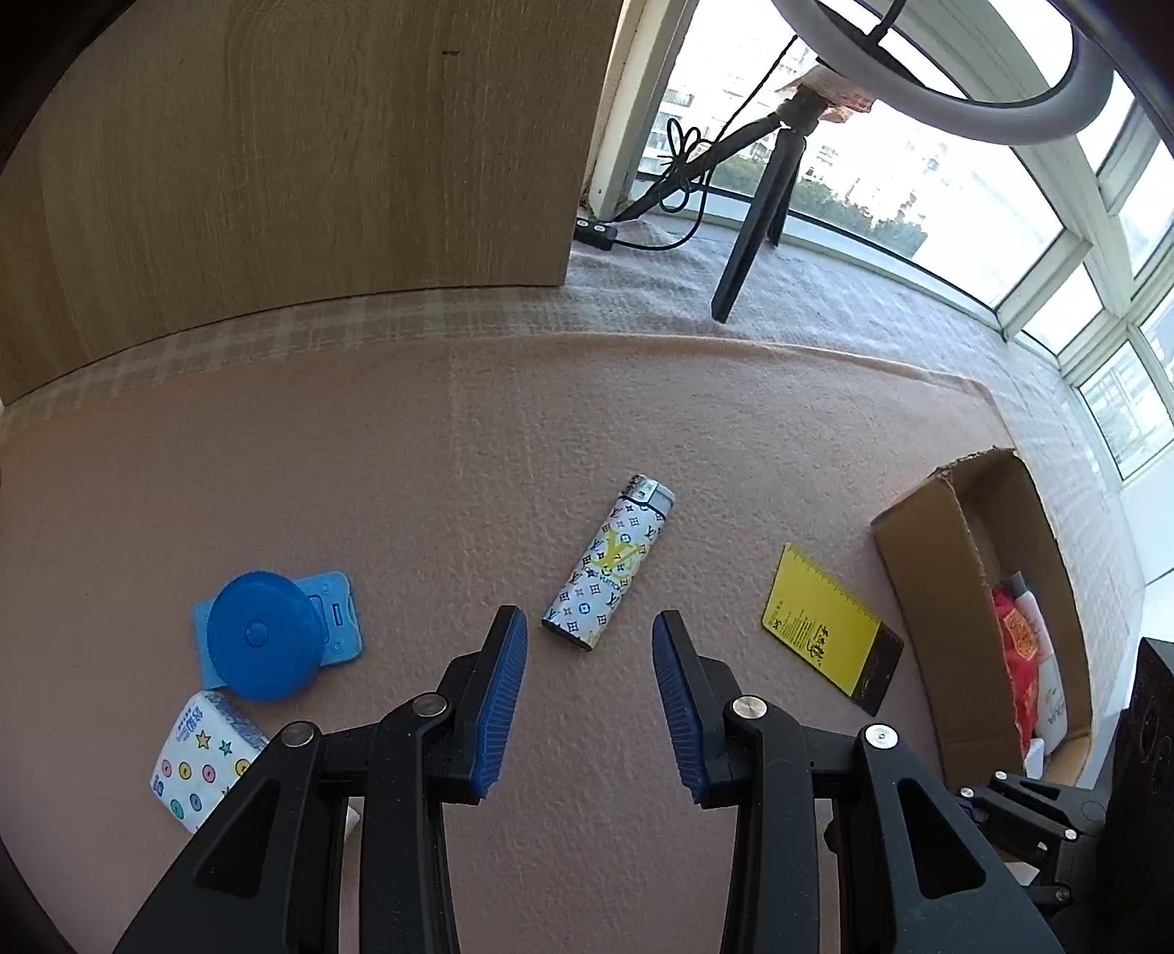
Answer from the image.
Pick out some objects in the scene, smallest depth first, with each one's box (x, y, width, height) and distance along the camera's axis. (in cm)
blue round lid: [207, 571, 118, 130], 12.8 cm
light blue plastic case: [192, 571, 170, 118], 15.5 cm
white patterned lighter: [543, 474, 132, 177], 16.9 cm
yellow and black card: [762, 544, 141, 172], 20.2 cm
black tripod: [711, 86, 120, 238], 25.3 cm

